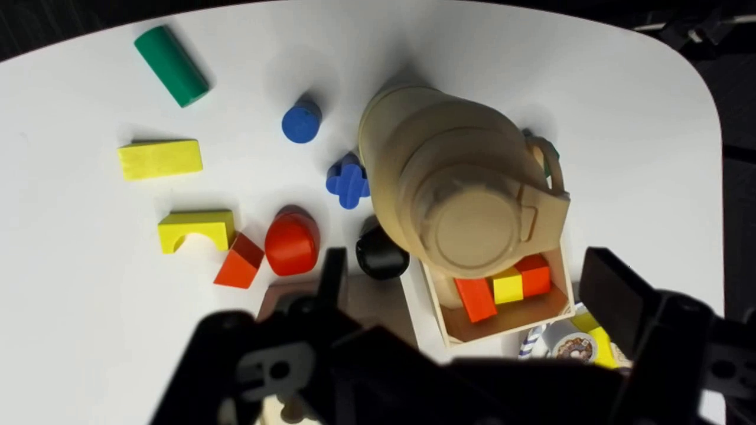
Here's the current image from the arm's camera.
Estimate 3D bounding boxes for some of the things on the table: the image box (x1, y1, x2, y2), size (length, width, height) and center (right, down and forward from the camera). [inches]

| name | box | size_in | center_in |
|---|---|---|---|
| beige thermos jug | [358, 87, 569, 278] | [6.9, 2.6, 10.5] | [3.0, -1.8, 11.7] |
| yellow arch block | [158, 211, 235, 254] | [2.7, 1.2, 1.2] | [-6.9, 0.7, 16.8] |

